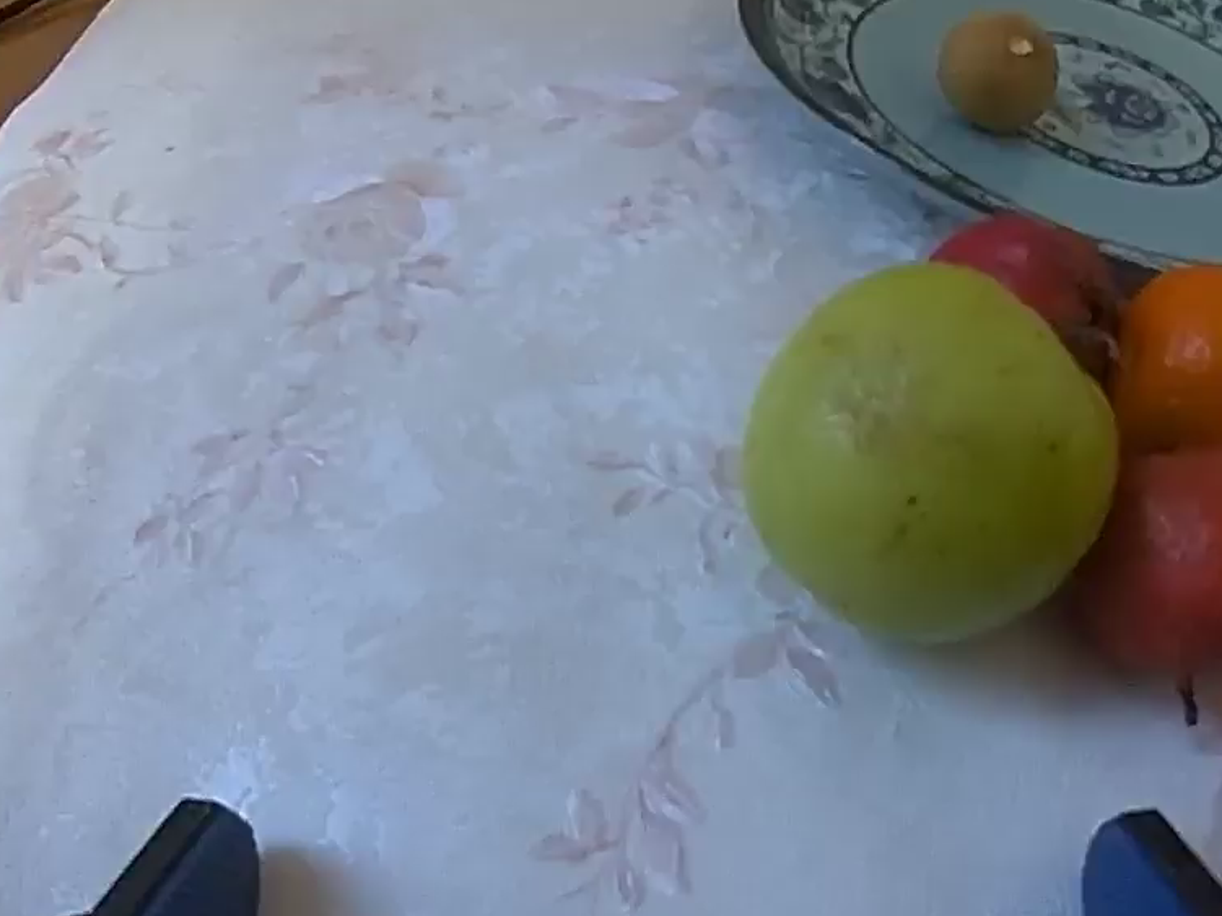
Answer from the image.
Width across the big green fruit near (x=929, y=443), please.
Answer:
approx. 1.6 in
Is the big green fruit near (x=929, y=443) nearer to the camera than the blue patterned plate near (x=1209, y=127), or the other way round?
Answer:
the big green fruit
